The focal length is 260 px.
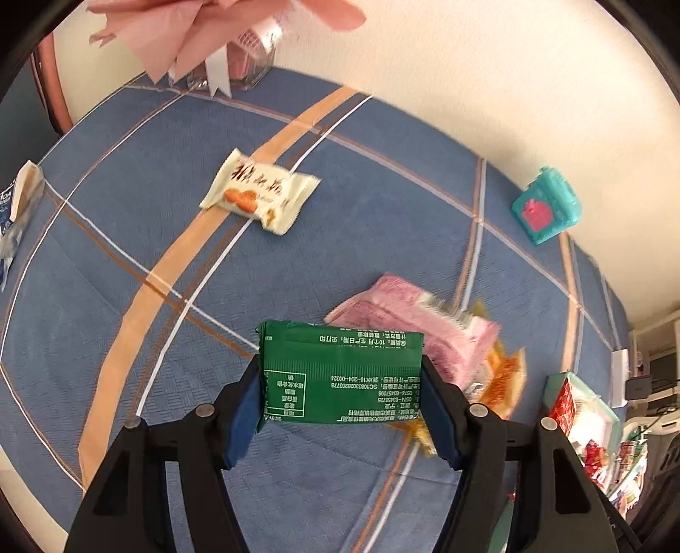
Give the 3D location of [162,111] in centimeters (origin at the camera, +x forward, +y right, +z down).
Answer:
(22.5, -23.6, -24.3)

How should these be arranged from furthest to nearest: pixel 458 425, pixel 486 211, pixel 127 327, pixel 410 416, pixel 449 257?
pixel 486 211 → pixel 449 257 → pixel 127 327 → pixel 410 416 → pixel 458 425

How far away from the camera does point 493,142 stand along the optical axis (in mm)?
299

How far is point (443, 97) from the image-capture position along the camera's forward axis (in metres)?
0.277

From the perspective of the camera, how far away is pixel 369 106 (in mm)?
299

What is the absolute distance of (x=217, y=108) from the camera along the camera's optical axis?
241 mm

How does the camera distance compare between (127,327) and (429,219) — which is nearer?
(127,327)

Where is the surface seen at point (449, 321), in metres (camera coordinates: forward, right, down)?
(0.150, 0.068, 0.018)

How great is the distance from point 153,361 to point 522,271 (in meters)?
0.379

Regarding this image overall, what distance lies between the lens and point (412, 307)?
16.2cm

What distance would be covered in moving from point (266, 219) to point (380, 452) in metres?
0.197

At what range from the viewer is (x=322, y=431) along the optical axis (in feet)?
0.534

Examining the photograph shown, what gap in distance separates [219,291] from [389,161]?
0.723 feet

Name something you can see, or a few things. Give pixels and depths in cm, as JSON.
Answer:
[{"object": "cream packet", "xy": [259, 192], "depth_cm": 19.2}, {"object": "blue checked tablecloth", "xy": [128, 298], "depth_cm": 15.5}, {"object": "green snack packet", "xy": [344, 353], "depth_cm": 10.1}, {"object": "pink packet", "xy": [408, 323], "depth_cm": 15.7}]

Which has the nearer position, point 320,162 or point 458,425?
point 458,425

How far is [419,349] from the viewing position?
107mm

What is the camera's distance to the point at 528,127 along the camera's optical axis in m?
0.247

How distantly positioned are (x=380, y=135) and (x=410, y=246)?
0.521 ft
